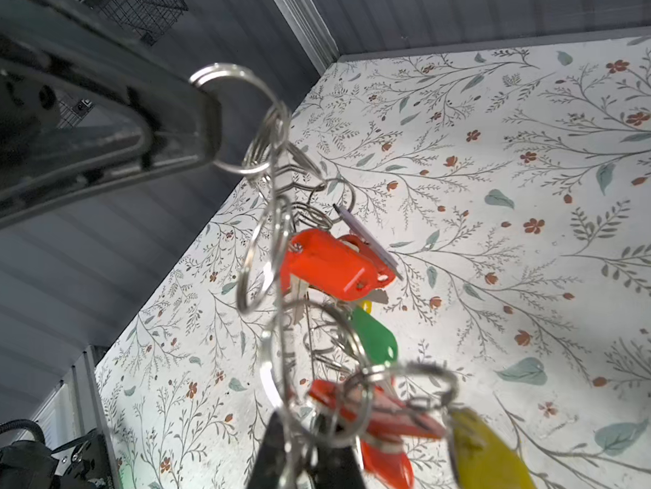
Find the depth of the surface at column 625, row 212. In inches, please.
About 12.3 inches.
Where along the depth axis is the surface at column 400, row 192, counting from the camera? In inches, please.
18.1 inches from the camera.
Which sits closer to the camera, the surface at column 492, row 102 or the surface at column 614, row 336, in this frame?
The surface at column 614, row 336 is nearer the lens.
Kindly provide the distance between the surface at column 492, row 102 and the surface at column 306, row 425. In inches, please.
It comes to 18.4 inches.
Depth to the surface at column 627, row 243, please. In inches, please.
11.8 inches from the camera.
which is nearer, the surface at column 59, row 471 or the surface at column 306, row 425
The nearer one is the surface at column 306, row 425.
